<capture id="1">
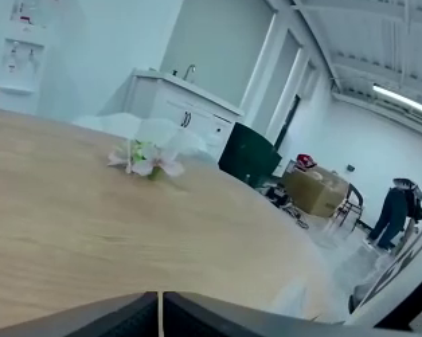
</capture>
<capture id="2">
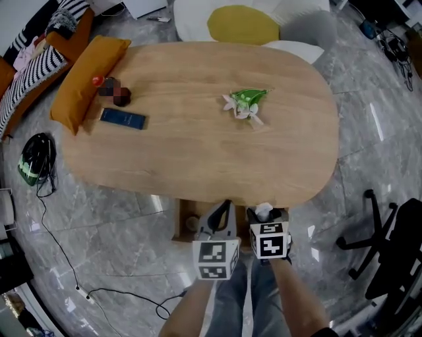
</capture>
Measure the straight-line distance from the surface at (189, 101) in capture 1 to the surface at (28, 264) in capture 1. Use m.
about 1.63 m
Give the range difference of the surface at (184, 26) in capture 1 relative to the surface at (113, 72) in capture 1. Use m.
about 0.35 m
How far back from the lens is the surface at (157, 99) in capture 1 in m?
about 1.40 m
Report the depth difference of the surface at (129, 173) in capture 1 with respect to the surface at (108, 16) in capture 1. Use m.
about -1.00 m
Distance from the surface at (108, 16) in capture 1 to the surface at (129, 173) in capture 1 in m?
about 1.69 m
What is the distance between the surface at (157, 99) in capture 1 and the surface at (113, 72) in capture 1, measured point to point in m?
about 0.52 m
